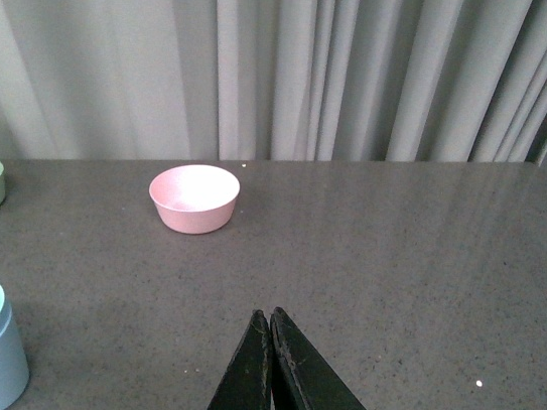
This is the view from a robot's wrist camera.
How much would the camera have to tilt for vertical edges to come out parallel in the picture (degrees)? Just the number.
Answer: 32
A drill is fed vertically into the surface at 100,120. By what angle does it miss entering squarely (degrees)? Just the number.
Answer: 86
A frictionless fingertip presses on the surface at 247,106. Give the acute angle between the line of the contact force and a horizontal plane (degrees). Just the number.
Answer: 3
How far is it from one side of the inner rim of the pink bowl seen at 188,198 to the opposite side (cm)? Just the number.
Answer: 12.1
